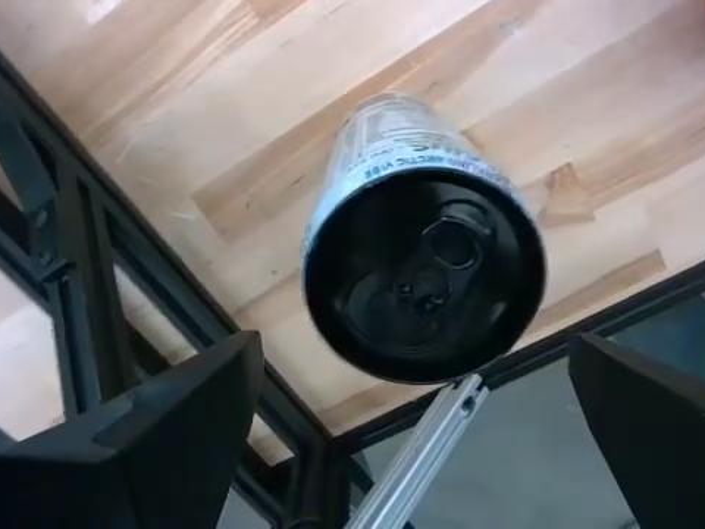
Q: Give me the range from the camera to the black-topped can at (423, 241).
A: 10.0 centimetres
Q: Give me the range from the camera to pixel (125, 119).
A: 24.3 centimetres
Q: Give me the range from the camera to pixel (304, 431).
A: 31.1 centimetres
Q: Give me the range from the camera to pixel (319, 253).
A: 9.7 centimetres
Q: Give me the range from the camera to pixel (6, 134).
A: 21.8 centimetres
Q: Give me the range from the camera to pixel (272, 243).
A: 27.0 centimetres
